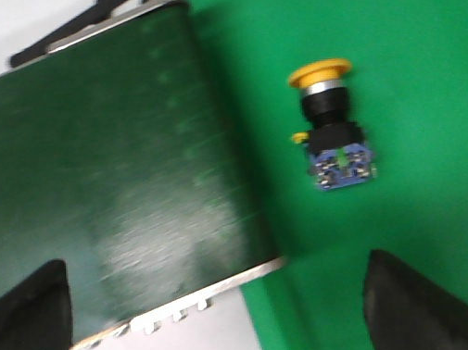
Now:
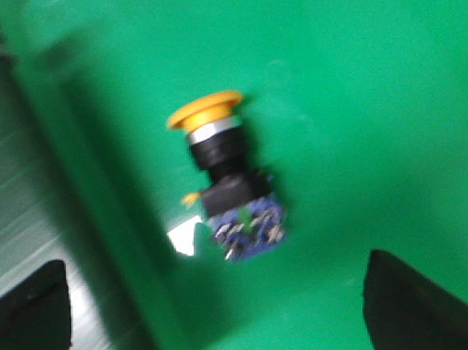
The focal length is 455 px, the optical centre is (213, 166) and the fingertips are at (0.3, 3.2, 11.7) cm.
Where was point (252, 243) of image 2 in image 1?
[344, 176]
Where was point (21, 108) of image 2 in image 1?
[193, 44]
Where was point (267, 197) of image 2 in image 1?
[361, 144]
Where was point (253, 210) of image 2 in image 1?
[347, 152]
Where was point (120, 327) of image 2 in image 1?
[247, 208]
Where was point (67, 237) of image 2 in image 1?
[215, 141]
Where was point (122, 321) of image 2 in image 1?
[249, 205]
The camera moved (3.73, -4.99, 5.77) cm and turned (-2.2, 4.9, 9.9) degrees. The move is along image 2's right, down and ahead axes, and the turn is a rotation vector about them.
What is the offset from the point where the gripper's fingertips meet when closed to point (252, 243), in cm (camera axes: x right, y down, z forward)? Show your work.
In image 1: (344, 176)
Lens distortion: small
With the camera's turn undone = (344, 176) rotated by (2.2, -4.9, -9.9) degrees = (301, 140)
Disparity in y = 140 - 243 = -103 px
Pixels from centre = 140 - 166 = -26 px
Depth = (focal length × move down - pixels from centre × move ahead) / disparity = (455 × (-4.99) - (-26) × 5.77) / (-103) = (-2270.45 - (-150.02)) / (-103) = -2120.43 / (-103) = 20.6 cm
Right of the camera = (x - centre x) × depth / focal length = (252 - 213) × 20.6 / 455 = 1.8 cm
Down from the camera = (y - centre y) × depth / focal length = (243 - 166) × 20.6 / 455 = 3.5 cm
Offset = (right, down, depth) - fingertips = (1.8, 3.5, 20.6) - (0.3, 3.2, 11.7) = (1.5, 0.3, 8.9) cm
Would the fingertips close on that exact spot? no
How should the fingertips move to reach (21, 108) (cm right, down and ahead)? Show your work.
In image 1: (193, 44)
Lens distortion: small
With the camera's turn undone = (193, 44) rotated by (2.2, -4.9, -9.9) degrees = (131, 33)
Disparity in x = 131 - 21 = 110 px
Pixels from centre = 131 - 213 = -82 px
Depth = (focal length × move right - pixels from centre × move ahead) / disparity = (455 × 3.73 - (-82) × 5.77) / 110 = (1697.15 - (-473.14)) / 110 = 2170.29 / 110 = 19.7 cm
Right of the camera = (x - centre x) × depth / focal length = (21 - 213) × 19.7 / 455 = -8.3 cm
Down from the camera = (y - centre y) × depth / focal length = (108 - 166) × 19.7 / 455 = -2.5 cm
Offset = (right, down, depth) - fingertips = (-8.3, -2.5, 19.7) - (0.3, 3.2, 11.7) = (-8.6, -5.7, 8.0) cm
Would the fingertips close on that exact spot? no
